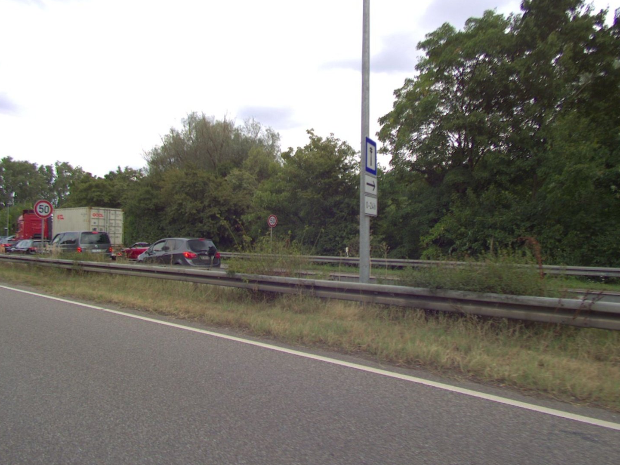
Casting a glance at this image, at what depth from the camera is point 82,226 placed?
28.2 metres

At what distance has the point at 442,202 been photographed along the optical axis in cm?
2485

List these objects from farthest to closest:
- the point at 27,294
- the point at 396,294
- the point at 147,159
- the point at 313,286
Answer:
the point at 147,159 > the point at 27,294 > the point at 313,286 > the point at 396,294

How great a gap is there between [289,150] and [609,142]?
1904cm

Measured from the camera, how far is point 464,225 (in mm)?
23162

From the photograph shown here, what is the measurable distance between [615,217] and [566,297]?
761 inches

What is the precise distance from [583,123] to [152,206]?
34.8m

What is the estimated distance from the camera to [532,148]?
21937mm

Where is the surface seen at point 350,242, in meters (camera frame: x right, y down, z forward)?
(2.60, 0.61, 28.16)

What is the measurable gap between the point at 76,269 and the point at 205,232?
23.3 m

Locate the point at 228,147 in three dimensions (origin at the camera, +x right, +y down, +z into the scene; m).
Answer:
(-10.51, -10.58, 54.55)

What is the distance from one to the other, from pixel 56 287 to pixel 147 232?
31.2 metres

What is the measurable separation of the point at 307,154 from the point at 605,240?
2080 cm

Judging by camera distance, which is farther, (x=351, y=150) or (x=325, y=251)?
(x=351, y=150)

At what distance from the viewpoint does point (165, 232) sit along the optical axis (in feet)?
132

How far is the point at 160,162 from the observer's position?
57691mm

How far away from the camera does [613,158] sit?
2015 centimetres

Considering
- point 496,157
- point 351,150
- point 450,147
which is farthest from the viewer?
point 351,150

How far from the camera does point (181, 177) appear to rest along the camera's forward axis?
41001 millimetres

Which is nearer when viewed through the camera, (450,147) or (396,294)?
(396,294)

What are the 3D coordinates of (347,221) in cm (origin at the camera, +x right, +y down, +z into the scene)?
(242, -70, 2817)

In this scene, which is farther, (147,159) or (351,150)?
(147,159)

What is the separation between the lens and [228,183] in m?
46.7
